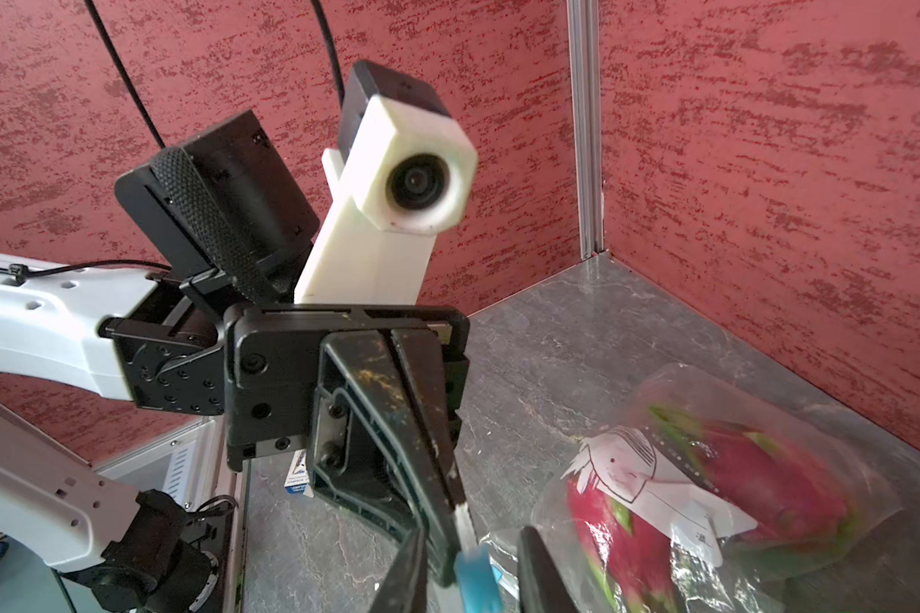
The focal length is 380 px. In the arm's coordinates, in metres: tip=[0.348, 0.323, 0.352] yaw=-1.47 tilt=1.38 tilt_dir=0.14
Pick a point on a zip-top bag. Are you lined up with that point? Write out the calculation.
Zip-top bag: pixel (672, 490)
Where the gripper would land if lowered vertically: (479, 563)
Error right in the picture ≈ 0.123 m
Error up in the picture ≈ 0.141 m
Picture right, in the arm's axes = (cos(yaw), sin(yaw)) = (cos(-1.47), sin(-1.47)) = (0.101, -0.995)
Picture up, in the arm's axes = (-sin(yaw), cos(yaw)) = (0.995, 0.101)
Move = error right × picture right + error up × picture up = 0.123 × (0.101, -0.995) + 0.141 × (0.995, 0.101) = (0.153, -0.108) m
Goal = tip + move = (0.348, 0.323) + (0.153, -0.108) = (0.501, 0.215) m
Length of the move = √(0.153² + (-0.108)²) = 0.187 m
Lined up (within 0.02 m)? 0.187 ≥ 0.02, so no
